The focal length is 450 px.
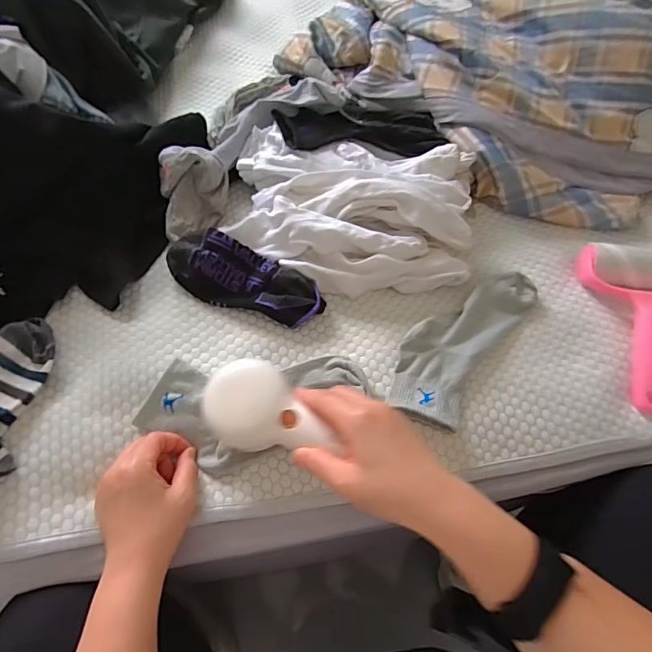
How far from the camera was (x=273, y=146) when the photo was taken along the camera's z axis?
0.577 meters

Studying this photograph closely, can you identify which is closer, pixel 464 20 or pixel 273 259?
pixel 273 259

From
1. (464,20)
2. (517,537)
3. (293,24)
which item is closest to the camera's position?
(517,537)

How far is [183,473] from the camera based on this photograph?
16.07 inches

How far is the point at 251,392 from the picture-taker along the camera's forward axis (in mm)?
391

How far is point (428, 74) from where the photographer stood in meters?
0.617

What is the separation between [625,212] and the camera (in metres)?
0.578

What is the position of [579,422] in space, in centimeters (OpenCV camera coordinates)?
(25.9, 9.9, 46.3)

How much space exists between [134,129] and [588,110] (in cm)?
58.0

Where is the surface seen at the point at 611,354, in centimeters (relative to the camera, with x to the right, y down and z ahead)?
(31.5, 3.1, 50.0)

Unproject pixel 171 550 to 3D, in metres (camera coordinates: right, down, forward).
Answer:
(-0.126, 0.184, 0.370)

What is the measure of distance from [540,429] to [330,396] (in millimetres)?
238

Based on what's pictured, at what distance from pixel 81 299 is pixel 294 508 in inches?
12.75

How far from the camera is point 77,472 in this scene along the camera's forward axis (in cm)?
41.7

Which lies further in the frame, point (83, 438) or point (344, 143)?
point (344, 143)

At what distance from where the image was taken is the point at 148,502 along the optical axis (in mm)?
365

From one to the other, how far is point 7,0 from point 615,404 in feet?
2.718

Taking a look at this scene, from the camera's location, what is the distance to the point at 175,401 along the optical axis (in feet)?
1.452

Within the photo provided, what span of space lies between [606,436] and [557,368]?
0.081 m

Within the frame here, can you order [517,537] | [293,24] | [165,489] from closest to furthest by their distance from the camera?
[517,537] < [165,489] < [293,24]

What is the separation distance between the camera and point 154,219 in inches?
21.61

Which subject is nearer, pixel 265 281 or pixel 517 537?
pixel 517 537

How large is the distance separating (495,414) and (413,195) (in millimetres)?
248
